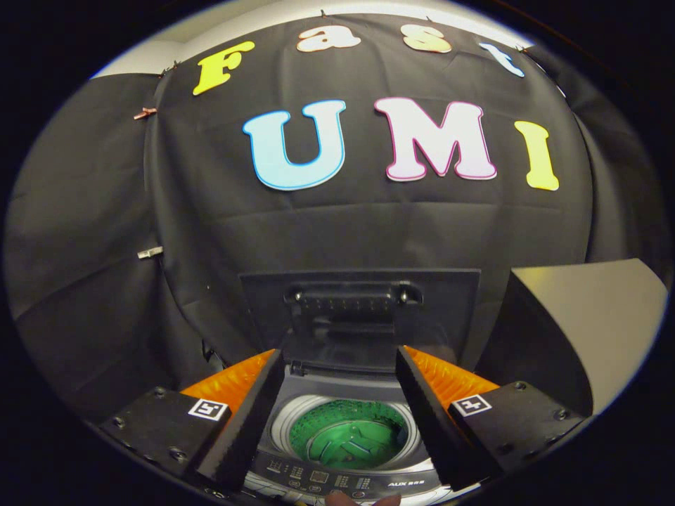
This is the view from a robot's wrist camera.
Operator: What's the distance from my viewpoint to the spot at (320, 335)? Tell me briefly.
Robot: Around 338 mm.
Operator: Which object lies further away from the lens, the spot at (327, 317) or the spot at (458, 212)? Answer in a sentence.
Robot: The spot at (458, 212) lies farther out.
Operator: Give the depth of the spot at (332, 120) relative to the camera. Tell me briefly.
Robot: About 569 mm from the camera.
